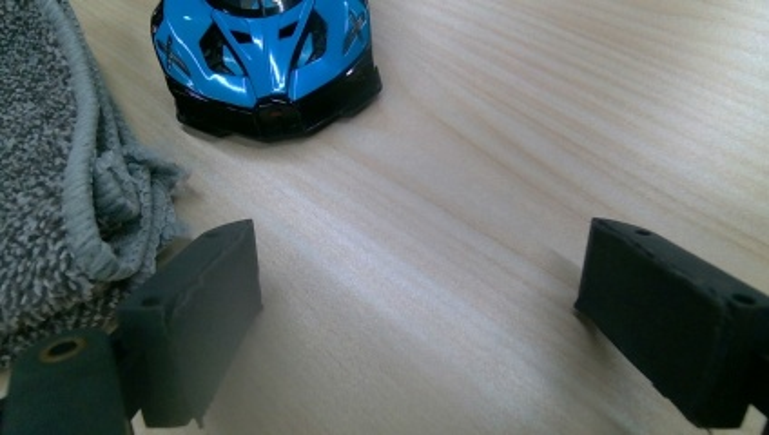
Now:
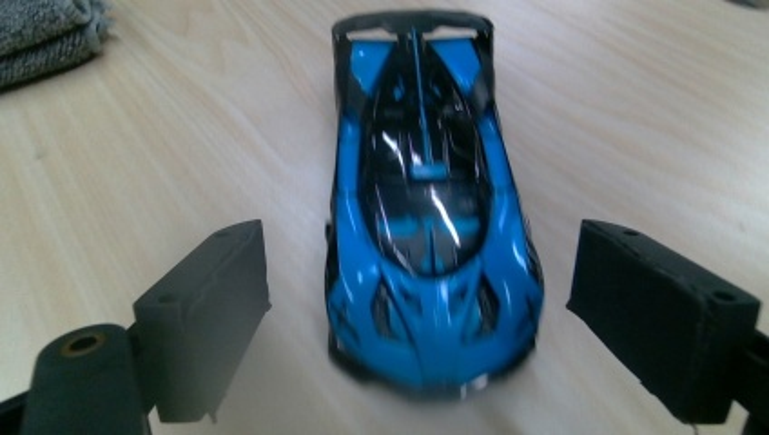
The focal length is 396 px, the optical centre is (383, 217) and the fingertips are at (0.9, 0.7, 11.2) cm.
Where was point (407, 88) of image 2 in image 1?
out of view
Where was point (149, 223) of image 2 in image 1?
out of view
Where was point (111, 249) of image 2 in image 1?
out of view
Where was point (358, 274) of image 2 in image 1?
[185, 17]
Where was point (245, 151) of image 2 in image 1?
out of view
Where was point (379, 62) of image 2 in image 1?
out of view
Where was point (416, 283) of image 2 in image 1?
[246, 22]
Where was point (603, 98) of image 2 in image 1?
out of view
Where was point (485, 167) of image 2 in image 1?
out of view
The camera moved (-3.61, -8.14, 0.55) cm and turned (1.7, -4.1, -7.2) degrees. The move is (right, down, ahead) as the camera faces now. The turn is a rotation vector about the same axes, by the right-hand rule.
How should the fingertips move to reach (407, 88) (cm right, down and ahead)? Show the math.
Same point in image 1: out of view, so can't triangulate
Depth ≈ 15.3 cm
Right of the camera = (x - centre x) × depth / focal length = (407 - 383) × 15.3 / 396 = 0.9 cm
Down from the camera = (y - centre y) × depth / focal length = (88 - 217) × 15.3 / 396 = -5.0 cm
From the fingertips = (right, down, depth) - fingertips = (0.9, -5.0, 15.3) - (0.9, 0.7, 11.2) = (0.0, -5.7, 4.1) cm
Between the fingers? no
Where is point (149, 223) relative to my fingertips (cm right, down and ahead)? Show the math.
Same point in image 1: out of view, so can't triangulate
Depth ≈ 15.7 cm
Right of the camera = (x - centre x) × depth / focal length = (149 - 383) × 15.7 / 396 = -9.3 cm
Down from the camera = (y - centre y) × depth / focal length = (223 - 217) × 15.7 / 396 = 0.2 cm
From the fingertips = (right, down, depth) - fingertips = (-9.3, 0.2, 15.7) - (0.9, 0.7, 11.2) = (-10.2, -0.5, 4.5) cm
Between the fingers? no
